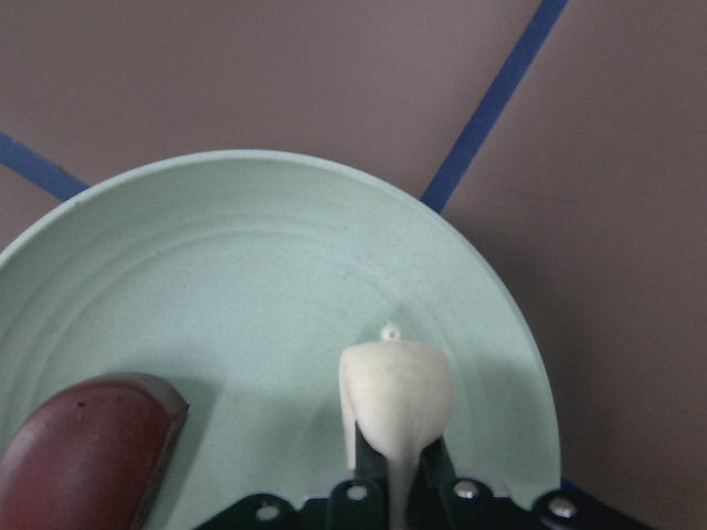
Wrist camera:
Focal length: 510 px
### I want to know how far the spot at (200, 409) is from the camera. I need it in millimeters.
177

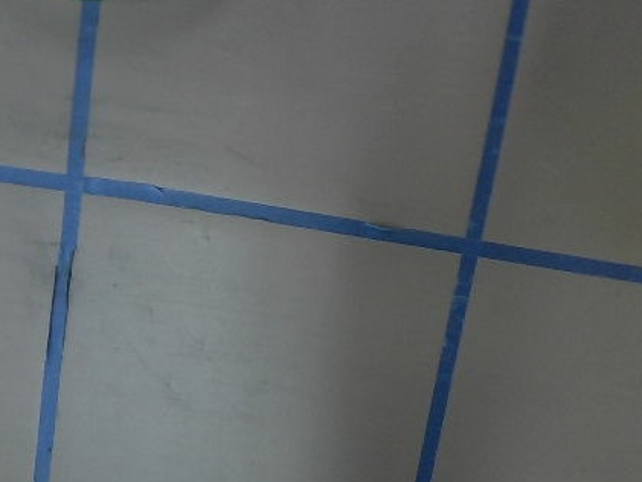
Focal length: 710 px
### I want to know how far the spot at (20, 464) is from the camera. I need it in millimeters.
406

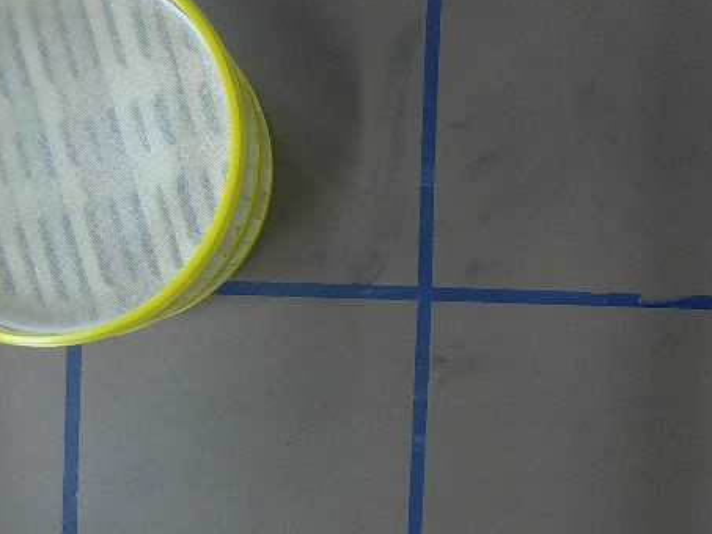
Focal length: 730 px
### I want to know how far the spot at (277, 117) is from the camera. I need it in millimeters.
512

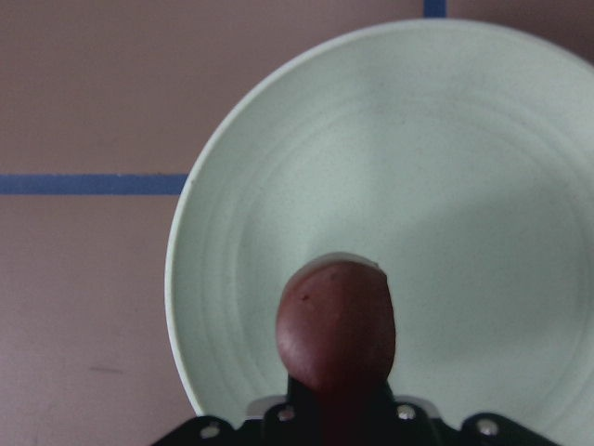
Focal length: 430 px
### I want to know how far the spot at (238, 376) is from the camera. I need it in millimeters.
179

